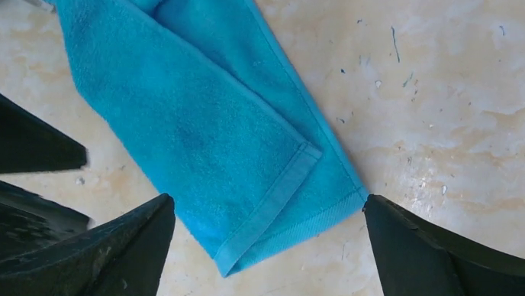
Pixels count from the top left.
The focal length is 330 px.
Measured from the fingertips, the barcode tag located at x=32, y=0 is 28.3 centimeters away.
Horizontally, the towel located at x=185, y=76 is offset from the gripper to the left.
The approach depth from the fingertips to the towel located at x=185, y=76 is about 12.5 centimeters.
